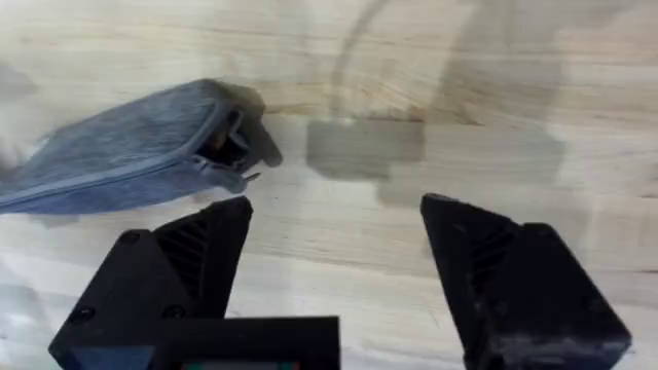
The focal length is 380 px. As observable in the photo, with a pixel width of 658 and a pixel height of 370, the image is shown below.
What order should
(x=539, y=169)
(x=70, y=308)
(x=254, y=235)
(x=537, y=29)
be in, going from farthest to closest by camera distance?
(x=70, y=308) > (x=254, y=235) > (x=539, y=169) > (x=537, y=29)

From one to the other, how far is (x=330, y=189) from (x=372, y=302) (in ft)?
0.386

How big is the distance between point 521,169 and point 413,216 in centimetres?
9.0

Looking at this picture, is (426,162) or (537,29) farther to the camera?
(426,162)

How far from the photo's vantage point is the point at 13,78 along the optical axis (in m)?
0.360

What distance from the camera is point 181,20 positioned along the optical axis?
30.4 cm

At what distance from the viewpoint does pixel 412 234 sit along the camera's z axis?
32.2 cm

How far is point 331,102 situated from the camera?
300 millimetres

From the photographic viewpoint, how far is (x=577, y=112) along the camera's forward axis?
10.38 inches

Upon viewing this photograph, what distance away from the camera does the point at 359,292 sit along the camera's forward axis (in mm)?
353

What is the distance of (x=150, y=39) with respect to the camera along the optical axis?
0.316 meters

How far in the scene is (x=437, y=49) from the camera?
0.885 feet

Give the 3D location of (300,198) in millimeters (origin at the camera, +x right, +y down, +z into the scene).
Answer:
(-29, 17, 335)

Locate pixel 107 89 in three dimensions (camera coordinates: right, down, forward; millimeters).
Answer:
(-205, -82, 341)

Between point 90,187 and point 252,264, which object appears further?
point 252,264

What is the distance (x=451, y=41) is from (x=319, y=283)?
23.9 centimetres

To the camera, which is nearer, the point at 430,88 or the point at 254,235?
the point at 430,88

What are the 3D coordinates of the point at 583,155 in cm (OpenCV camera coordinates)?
(18.1, -1.7, 27.2)

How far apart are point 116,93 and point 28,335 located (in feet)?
1.221

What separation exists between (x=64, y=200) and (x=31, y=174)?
0.029 metres

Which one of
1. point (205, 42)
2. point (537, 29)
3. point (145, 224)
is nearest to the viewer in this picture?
point (537, 29)

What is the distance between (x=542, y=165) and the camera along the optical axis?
0.281 m

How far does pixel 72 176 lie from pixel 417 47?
262mm
